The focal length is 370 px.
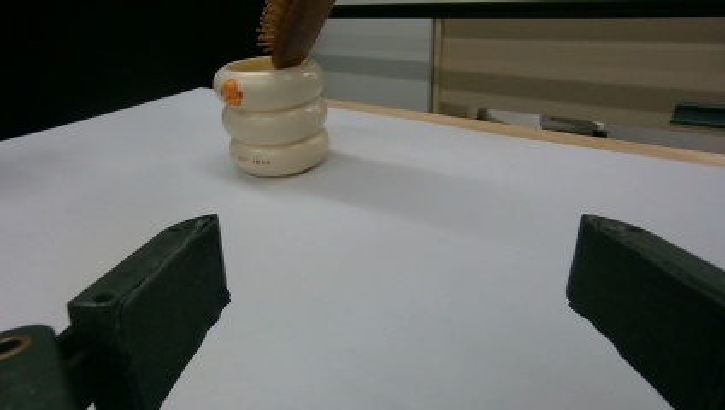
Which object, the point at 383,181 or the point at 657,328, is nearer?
the point at 657,328

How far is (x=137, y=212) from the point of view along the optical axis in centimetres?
31.7

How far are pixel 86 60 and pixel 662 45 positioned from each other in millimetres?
1818

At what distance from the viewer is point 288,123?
33.5 centimetres

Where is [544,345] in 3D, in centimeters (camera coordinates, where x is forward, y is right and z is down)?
(18.3, 9.1, 7.0)

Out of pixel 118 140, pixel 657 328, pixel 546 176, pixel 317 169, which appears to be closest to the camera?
pixel 657 328

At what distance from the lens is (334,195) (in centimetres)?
32.5

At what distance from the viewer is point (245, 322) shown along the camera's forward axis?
0.21 meters

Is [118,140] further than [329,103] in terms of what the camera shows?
No

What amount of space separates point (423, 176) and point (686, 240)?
0.20 meters

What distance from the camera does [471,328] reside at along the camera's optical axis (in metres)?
0.20

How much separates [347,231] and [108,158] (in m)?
0.33

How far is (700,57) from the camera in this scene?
3.457 ft

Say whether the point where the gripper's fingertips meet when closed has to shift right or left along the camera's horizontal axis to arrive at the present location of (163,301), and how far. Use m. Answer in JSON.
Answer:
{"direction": "left", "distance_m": 0.045}

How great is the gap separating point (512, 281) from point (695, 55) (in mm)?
1292

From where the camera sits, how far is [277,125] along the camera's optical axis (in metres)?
0.33

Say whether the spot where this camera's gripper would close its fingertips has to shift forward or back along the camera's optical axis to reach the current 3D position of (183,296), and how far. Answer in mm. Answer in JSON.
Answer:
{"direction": "back", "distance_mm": 38}

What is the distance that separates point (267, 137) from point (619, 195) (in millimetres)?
301

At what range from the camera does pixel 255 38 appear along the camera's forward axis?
150.8 centimetres

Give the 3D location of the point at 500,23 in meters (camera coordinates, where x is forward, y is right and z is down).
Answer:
(1.289, 0.484, -0.635)

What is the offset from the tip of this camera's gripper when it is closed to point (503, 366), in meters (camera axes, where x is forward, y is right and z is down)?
(0.062, 0.058, 0.070)

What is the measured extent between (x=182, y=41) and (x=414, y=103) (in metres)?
0.97

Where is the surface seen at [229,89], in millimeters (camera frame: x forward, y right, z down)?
(313, -111, -97)

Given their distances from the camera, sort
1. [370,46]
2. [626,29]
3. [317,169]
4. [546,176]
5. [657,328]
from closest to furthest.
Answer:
[657,328]
[546,176]
[317,169]
[626,29]
[370,46]

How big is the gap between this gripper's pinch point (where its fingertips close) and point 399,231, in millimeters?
163

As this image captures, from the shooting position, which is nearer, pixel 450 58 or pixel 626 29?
pixel 626 29

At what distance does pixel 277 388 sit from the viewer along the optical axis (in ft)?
0.56
